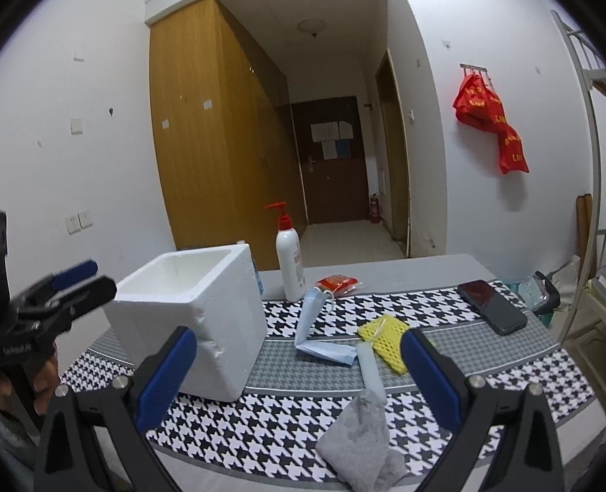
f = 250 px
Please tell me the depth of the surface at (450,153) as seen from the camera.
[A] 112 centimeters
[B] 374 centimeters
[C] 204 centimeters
[A]
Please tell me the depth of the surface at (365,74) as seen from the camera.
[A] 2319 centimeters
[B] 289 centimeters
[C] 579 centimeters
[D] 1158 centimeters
[B]
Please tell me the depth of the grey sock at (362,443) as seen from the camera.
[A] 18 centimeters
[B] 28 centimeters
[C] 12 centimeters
[A]
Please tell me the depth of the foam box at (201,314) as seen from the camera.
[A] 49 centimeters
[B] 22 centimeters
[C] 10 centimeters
[B]
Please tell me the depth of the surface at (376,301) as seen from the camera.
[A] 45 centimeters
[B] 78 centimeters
[A]
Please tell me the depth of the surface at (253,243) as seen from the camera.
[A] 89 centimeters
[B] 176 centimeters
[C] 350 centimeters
[B]
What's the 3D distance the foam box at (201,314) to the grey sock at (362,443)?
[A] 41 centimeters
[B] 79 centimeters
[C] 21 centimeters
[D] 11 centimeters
[C]
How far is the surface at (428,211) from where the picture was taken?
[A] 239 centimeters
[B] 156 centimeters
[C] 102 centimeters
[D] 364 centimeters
[B]
